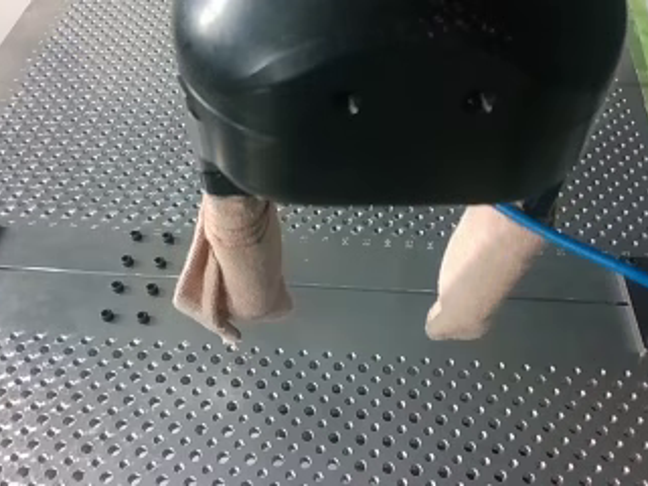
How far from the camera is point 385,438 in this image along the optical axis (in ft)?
1.507

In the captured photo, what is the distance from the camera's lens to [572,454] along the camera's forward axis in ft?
1.431

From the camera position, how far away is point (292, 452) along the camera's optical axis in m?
0.448

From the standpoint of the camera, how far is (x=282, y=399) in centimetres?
47.6

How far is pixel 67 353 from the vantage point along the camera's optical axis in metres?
0.506

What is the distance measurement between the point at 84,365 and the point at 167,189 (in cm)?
19.8

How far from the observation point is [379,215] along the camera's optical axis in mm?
573

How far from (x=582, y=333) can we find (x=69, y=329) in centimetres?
42.2

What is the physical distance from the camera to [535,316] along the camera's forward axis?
1.663 feet

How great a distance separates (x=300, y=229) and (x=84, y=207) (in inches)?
8.56

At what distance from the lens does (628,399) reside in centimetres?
46.3

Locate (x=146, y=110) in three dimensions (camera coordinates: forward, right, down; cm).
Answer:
(70.3, -20.0, -15.0)

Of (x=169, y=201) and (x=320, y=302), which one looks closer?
(x=320, y=302)

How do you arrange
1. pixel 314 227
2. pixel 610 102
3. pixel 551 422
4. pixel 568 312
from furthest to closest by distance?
pixel 610 102 > pixel 314 227 > pixel 568 312 > pixel 551 422

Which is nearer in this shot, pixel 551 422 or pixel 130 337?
pixel 551 422

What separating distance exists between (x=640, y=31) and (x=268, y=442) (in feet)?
2.359

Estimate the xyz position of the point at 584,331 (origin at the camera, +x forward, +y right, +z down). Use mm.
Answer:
(497, 211, 72)
